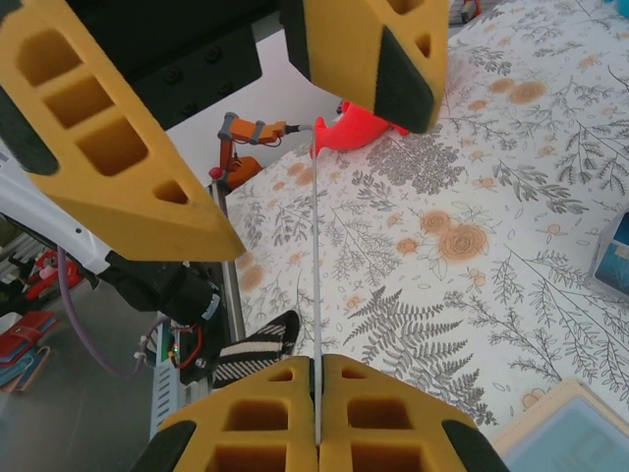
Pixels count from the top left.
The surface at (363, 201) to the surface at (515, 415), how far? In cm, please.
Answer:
About 29.0 cm, straight-line.
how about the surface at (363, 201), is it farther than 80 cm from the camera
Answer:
nope
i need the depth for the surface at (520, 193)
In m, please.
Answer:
It's roughly 0.375 m from the lens.
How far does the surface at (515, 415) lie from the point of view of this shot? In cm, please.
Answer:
26.5 cm, roughly.
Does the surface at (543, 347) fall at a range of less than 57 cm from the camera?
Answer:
yep
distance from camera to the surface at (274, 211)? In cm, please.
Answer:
Its depth is about 58.0 cm.
